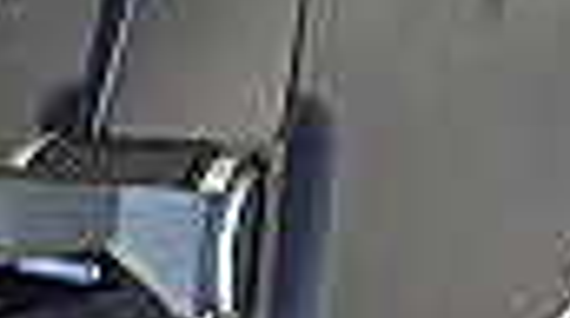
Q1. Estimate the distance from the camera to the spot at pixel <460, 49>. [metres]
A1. 0.428 meters or so.

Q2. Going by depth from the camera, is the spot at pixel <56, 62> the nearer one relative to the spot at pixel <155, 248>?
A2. No.

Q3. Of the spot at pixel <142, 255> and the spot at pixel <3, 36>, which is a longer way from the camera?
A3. It would be the spot at pixel <3, 36>.

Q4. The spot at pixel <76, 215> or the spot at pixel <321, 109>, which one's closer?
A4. The spot at pixel <76, 215> is nearer the lens.

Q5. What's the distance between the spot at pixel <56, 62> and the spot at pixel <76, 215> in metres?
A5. About 0.321 meters, straight-line.

